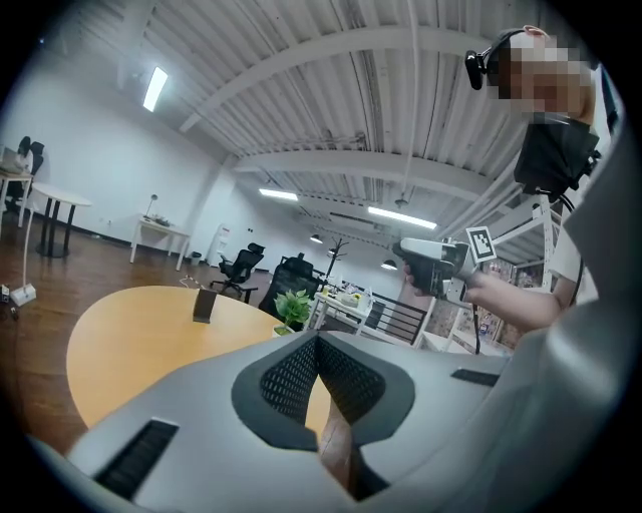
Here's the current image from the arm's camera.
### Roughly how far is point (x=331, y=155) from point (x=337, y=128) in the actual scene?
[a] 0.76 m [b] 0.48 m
b

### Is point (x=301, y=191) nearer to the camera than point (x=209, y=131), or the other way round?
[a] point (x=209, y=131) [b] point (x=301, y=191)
a

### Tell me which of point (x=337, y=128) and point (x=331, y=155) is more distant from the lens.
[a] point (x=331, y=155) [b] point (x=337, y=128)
a

